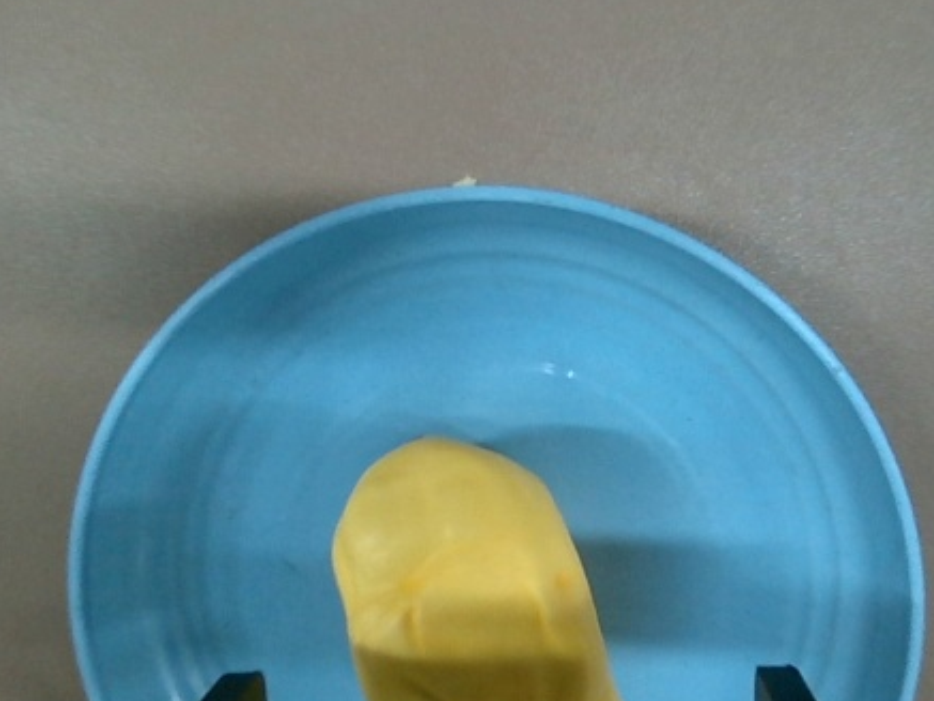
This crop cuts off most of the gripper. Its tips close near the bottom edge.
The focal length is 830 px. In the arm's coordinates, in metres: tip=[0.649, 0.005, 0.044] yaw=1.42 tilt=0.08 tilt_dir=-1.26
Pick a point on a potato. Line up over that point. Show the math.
Potato: at (484, 644)
Going straight down, the gripper lands at: (512, 687)
Gap right in the picture ≈ -0.005 m
Gap up in the picture ≈ 0.011 m
Picture right, in the arm's axes = (cos(yaw), sin(yaw)) = (cos(1.42), sin(1.42)) = (0.150, 0.989)
Picture up, in the arm's axes = (-sin(yaw), cos(yaw)) = (-0.989, 0.150)
Move = gap right × picture right + gap up × picture up = -0.005 × (0.150, 0.989) + 0.011 × (-0.989, 0.150) = (-0.012, -0.003) m
New position = tip + move = (0.649, 0.005) + (-0.012, -0.003) = (0.637, 0.002) m
Length of the move = √((-0.012)² + (-0.003)²) = 0.012 m
Lined up already (within 0.02 m)? 0.012 < 0.02, so yes
